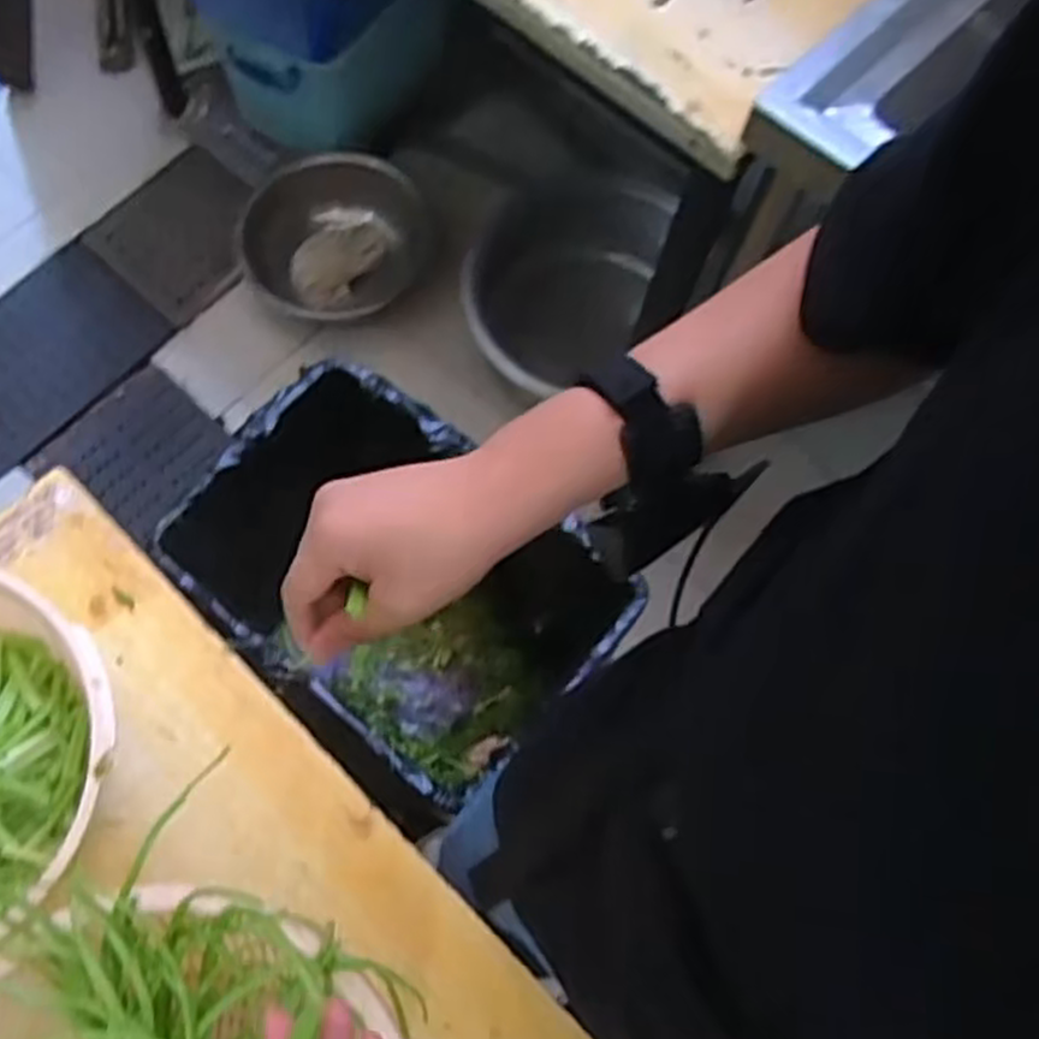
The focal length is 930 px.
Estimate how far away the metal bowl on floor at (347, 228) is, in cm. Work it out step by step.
Endpoints: (238, 238), (433, 238)
Physical size ≈ 35.6 cm
Size in pixels = 433 - 238 = 195 px
Depth = focal length · physical size / size in pixels = 930 · 35.6 / 195 = 169.8 cm
